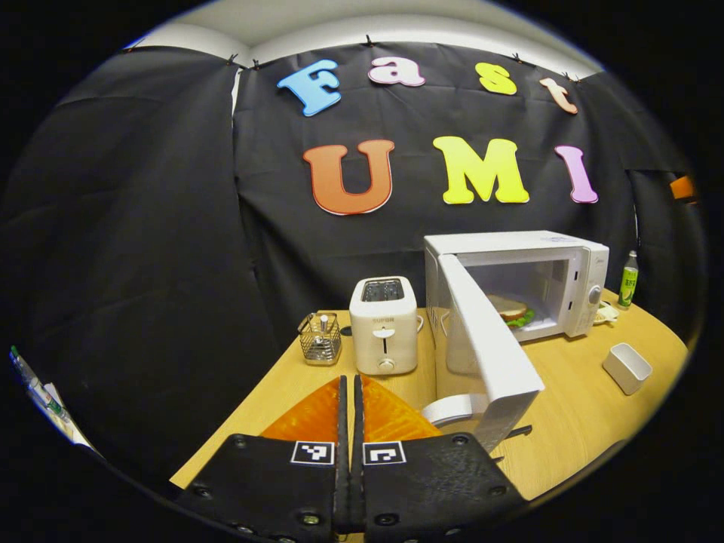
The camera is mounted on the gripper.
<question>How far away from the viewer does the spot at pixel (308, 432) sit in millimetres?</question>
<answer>That's 76 mm.</answer>
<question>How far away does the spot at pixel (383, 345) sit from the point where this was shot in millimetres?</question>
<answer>Around 389 mm.</answer>
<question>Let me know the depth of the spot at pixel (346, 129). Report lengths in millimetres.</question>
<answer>Depth: 699 mm.</answer>
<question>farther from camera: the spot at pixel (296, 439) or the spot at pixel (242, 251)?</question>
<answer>The spot at pixel (242, 251) sits farther back.</answer>
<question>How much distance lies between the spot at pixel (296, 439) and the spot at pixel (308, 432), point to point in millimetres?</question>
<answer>My estimate is 7 mm.</answer>
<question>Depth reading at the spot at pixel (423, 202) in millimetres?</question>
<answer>That's 750 mm.</answer>
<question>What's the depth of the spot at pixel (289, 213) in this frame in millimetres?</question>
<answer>752 mm or so.</answer>
